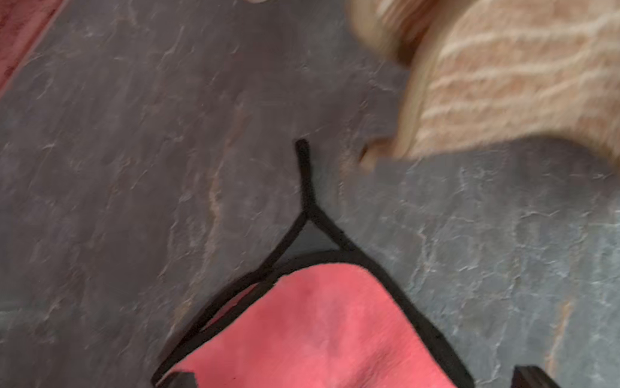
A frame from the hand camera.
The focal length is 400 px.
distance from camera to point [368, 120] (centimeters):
29.9
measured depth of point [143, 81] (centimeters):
38.5
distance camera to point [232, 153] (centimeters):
33.8
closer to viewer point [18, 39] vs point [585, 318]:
point [585, 318]
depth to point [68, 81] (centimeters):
41.9
